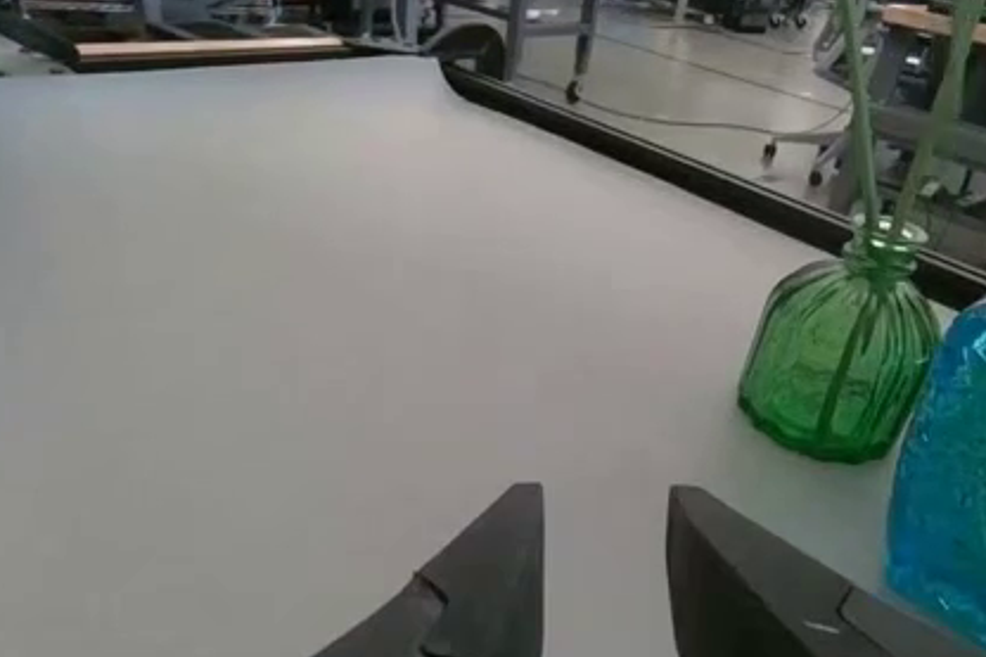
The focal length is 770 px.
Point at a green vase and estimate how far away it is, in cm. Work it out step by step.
Position in the image: (849, 335)
Opposite edges: (803, 453), (888, 224)
Size in the image = sqrt((888 - 803)^2 + (453 - 224)^2) = 244 px
Actual size ≈ 8.7 cm
Distance = focal length * actual size / size in the image = 770 * 8.7 / 244 = 27.5 cm
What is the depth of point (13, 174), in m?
0.377
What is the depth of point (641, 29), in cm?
486.8
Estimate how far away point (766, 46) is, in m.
4.612
